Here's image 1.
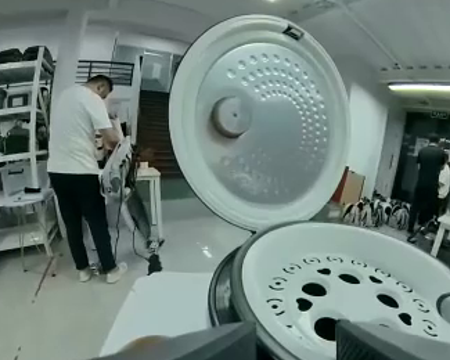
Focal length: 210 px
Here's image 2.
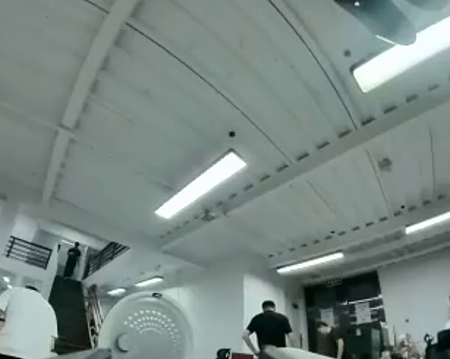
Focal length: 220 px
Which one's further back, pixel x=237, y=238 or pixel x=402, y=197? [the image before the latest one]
Pixel x=402, y=197
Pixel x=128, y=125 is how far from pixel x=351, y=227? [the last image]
351 centimetres
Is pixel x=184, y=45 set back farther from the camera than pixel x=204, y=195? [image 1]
Yes
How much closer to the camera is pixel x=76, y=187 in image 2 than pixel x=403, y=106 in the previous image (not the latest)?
86 centimetres
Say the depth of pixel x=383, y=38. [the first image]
209 centimetres
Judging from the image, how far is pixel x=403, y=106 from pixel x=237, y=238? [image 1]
449 centimetres
